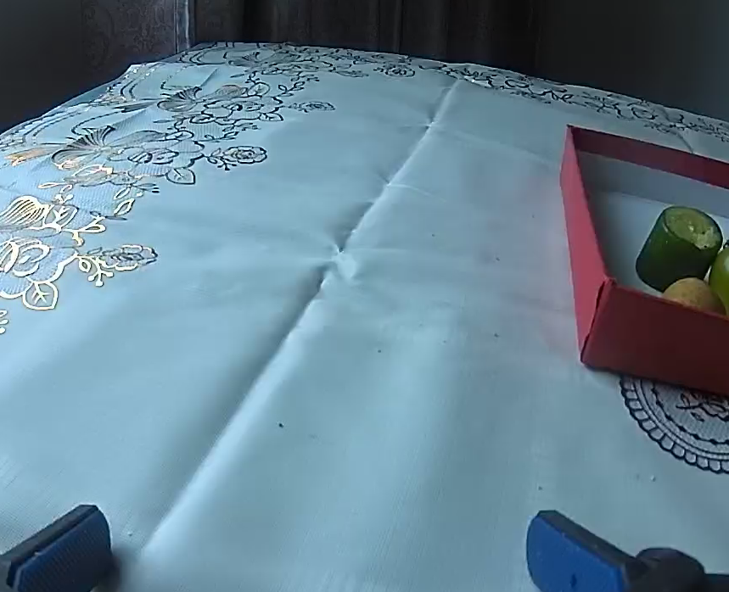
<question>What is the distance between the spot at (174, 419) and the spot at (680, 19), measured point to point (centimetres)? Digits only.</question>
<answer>123.2</answer>
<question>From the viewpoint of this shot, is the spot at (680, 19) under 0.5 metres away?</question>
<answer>No</answer>
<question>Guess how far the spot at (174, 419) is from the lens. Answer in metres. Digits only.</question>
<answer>0.179</answer>
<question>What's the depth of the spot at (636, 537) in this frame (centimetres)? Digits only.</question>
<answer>15.4</answer>
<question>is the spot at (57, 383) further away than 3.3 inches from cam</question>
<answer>Yes</answer>
